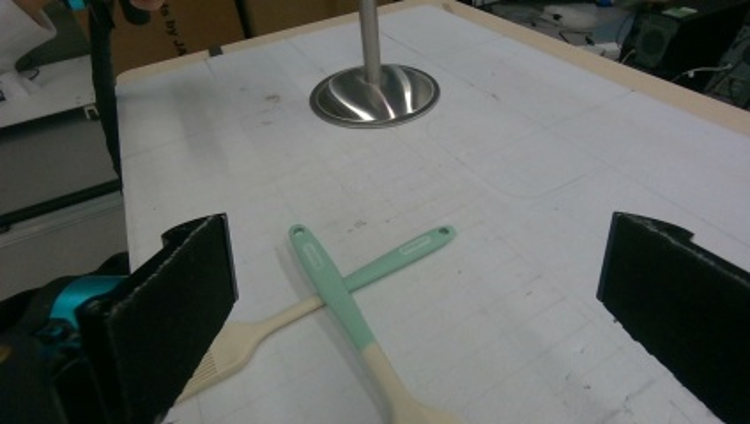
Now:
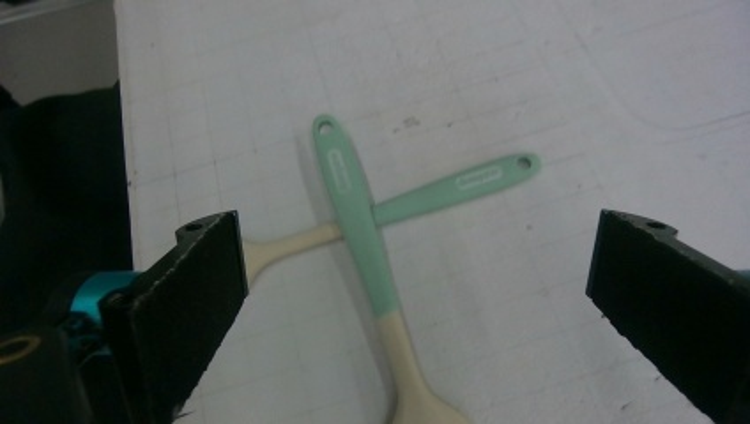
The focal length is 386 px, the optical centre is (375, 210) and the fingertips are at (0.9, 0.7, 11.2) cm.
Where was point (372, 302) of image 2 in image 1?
[355, 342]
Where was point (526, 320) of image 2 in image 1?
[476, 333]
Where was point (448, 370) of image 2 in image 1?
[427, 383]
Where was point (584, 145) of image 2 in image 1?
[481, 216]
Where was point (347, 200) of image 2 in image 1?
[323, 275]
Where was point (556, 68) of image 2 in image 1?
[449, 177]
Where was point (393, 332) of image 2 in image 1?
[375, 359]
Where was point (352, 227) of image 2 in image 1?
[330, 292]
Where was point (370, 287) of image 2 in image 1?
[351, 330]
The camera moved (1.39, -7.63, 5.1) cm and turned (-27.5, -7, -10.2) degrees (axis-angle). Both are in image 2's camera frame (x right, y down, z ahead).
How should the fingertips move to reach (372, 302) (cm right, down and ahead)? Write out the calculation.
Match in image 1: (355, 342)
Lens distortion: small
Corrected for the turn = (355, 342) rotated by (27.5, 7, 10.2) degrees = (397, 151)
Parallax in y = 151 - 302 = -151 px
Pixels from centre = 151 - 210 = -59 px
Depth = (focal length · move down - pixels from centre · move ahead) / parallax = (386 · (-7.63) - (-59) · 5.1) / (-151) = (-2945.18 - (-300.9)) / (-151) = -2644.28 / (-151) = 17.5 cm
Right of the camera = (x - centre x) · depth / focal length = (372 - 375) · 17.5 / 386 = -0.1 cm
Down from the camera = (y - centre y) · depth / focal length = (302 - 210) · 17.5 / 386 = 4.2 cm
From the fingertips = (right, down, depth) - fingertips = (-0.1, 4.2, 17.5) - (0.9, 0.7, 11.2) = (-1.0, 3.5, 6.3) cm
Between the fingers? no
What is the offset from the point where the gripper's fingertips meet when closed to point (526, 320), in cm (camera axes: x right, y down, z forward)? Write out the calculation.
Match in image 1: (476, 333)
Lens distortion: small
Corrected for the turn = (476, 333) rotated by (27.5, 7, 10.2) degrees = (516, 165)
Parallax in y = 165 - 320 = -155 px
Pixels from centre = 165 - 210 = -45 px
Depth = (focal length · move down - pixels from centre · move ahead) / parallax = (386 · (-7.63) - (-45) · 5.1) / (-155) = (-2945.18 - (-229.5)) / (-155) = -2715.68 / (-155) = 17.5 cm
Right of the camera = (x - centre x) · depth / focal length = (526 - 375) · 17.5 / 386 = 6.8 cm
Down from the camera = (y - centre y) · depth / focal length = (320 - 210) · 17.5 / 386 = 5.0 cm
From the fingertips = (right, down, depth) - fingertips = (6.8, 5.0, 17.5) - (0.9, 0.7, 11.2) = (5.9, 4.3, 6.3) cm
Between the fingers? no
